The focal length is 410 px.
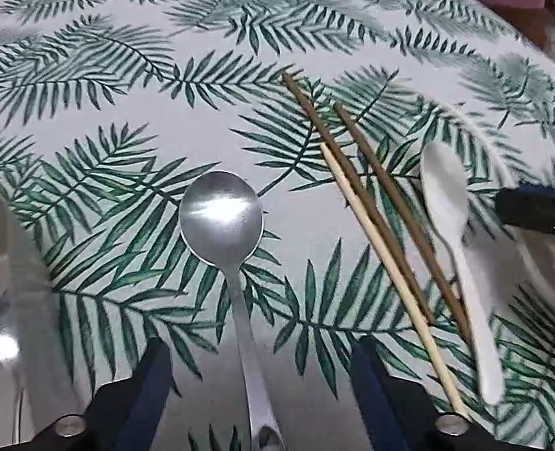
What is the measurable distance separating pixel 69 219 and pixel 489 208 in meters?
0.26

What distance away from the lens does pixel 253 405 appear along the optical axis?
0.17 meters

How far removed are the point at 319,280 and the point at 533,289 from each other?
13.2 centimetres

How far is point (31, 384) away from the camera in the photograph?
11.5cm

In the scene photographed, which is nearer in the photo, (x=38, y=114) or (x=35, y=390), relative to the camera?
(x=35, y=390)

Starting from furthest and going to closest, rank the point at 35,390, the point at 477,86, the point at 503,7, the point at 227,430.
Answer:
the point at 503,7 > the point at 477,86 > the point at 227,430 > the point at 35,390

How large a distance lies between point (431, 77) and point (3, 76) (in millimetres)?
389

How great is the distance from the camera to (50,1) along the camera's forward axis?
405 millimetres

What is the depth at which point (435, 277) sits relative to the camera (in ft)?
0.68

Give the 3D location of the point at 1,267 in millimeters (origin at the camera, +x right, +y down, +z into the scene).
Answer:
(-151, 22, 187)

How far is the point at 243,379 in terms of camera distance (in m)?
0.17

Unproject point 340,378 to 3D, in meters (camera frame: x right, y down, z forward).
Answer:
(0.029, 0.069, 0.175)

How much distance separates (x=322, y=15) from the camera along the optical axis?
38.0cm

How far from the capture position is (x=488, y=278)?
0.693ft

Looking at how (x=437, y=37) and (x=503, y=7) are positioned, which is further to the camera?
(x=503, y=7)

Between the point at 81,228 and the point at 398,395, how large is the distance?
189 mm

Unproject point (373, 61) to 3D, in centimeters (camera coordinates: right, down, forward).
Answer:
(8.4, -14.2, 33.0)

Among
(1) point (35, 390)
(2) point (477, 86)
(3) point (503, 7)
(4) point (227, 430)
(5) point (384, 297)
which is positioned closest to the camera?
(1) point (35, 390)

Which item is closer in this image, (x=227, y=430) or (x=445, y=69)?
(x=227, y=430)

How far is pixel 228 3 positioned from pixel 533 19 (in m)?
1.03

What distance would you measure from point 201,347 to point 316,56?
0.840ft

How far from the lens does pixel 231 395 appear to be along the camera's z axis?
0.549 ft

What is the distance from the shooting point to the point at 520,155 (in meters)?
0.28
